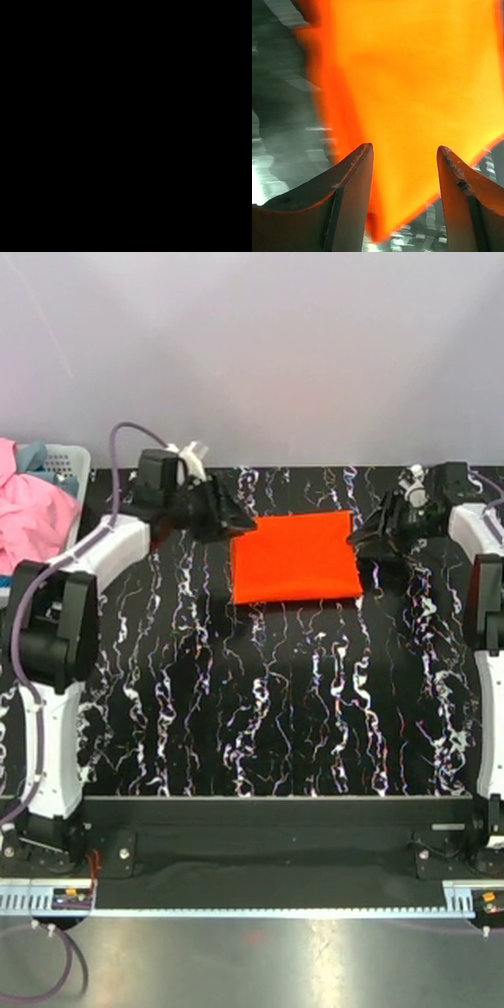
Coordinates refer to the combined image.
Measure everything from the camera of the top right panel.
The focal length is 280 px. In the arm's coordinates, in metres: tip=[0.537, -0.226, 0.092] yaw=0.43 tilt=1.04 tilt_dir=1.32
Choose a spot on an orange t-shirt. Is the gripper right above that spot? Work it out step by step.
Orange t-shirt: pixel (414, 70)
Going straight down, the gripper lands at: (326, 131)
Gap right in the image ≈ 0.064 m
Gap up in the image ≈ 0.046 m
Image right, in the arm's axes = (cos(yaw), sin(yaw)) = (cos(0.43), sin(0.43)) = (0.909, 0.417)
Image up, in the arm's axes = (-sin(yaw), cos(yaw)) = (-0.417, 0.909)
Move = gap right × image right + gap up × image up = 0.064 × (0.909, 0.417) + 0.046 × (-0.417, 0.909) = (0.039, 0.069) m
New position = tip + move = (0.537, -0.226) + (0.039, 0.069) = (0.576, -0.157) m
Distance to move = √(0.039² + 0.069²) = 0.079 m
Lined up (within 0.02 m)? 0.079 ≥ 0.02, so no
